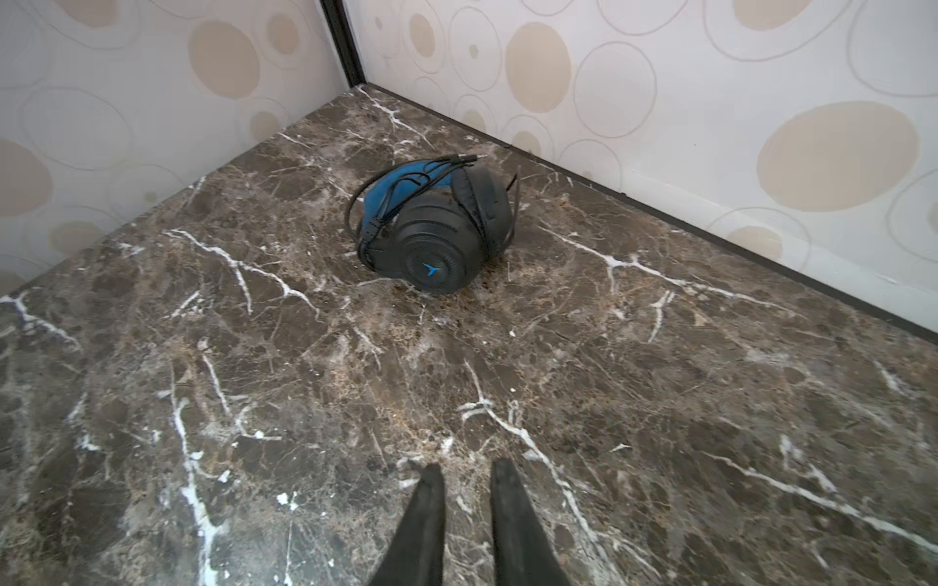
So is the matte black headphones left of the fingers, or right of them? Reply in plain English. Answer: Left!
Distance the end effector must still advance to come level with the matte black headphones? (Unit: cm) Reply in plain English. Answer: 23.9 cm from the fingertips.
